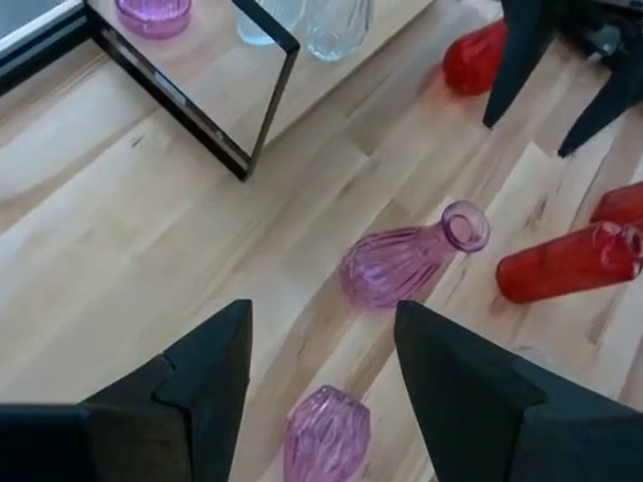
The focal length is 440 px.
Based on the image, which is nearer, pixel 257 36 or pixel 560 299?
pixel 257 36

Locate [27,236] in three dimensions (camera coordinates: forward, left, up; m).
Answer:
(0.327, 0.234, 0.004)

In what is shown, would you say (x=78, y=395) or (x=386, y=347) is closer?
(x=78, y=395)

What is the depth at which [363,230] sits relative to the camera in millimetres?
426

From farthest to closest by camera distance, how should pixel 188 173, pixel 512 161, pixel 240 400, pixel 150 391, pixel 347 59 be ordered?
1. pixel 512 161
2. pixel 347 59
3. pixel 188 173
4. pixel 240 400
5. pixel 150 391

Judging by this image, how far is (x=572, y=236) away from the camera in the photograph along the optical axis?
1.271 feet

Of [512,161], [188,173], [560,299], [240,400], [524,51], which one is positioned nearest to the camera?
[240,400]

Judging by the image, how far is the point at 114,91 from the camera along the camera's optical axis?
386 millimetres

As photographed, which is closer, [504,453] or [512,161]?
[504,453]

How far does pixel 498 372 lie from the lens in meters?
0.07

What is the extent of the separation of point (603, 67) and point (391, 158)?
382 millimetres

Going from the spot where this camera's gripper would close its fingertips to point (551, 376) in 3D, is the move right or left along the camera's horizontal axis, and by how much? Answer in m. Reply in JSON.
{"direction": "right", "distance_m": 0.034}

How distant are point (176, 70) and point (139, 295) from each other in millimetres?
193

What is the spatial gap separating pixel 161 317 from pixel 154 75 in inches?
8.22

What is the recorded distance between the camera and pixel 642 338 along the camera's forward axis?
494mm

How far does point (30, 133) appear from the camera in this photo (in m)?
0.35

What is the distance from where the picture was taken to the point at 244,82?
382 mm

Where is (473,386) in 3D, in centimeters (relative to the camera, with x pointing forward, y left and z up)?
(7.2, -2.5, -2.4)

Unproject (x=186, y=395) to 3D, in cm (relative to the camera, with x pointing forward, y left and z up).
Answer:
(5.9, 1.9, -2.2)

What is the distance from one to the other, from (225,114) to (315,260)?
0.496ft

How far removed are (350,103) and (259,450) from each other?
347mm

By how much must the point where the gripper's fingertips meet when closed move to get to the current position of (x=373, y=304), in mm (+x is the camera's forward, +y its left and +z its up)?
(283, -43, -37)

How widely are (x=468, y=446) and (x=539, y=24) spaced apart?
24.1 cm

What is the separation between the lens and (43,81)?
0.37 metres

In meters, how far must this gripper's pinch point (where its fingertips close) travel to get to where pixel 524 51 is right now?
0.21

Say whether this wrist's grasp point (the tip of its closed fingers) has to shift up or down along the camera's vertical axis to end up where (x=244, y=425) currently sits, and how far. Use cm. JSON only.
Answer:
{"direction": "down", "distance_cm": 12.6}

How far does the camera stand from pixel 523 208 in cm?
50.0
